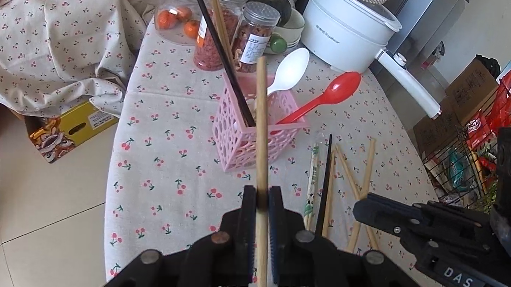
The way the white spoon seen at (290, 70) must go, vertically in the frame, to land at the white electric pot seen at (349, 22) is up.
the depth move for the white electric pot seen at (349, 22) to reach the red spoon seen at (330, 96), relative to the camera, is closer
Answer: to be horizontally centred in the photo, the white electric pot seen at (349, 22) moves left.
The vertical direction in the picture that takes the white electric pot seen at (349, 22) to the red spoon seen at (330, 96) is down.
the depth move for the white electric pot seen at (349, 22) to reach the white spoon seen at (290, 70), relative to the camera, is closer
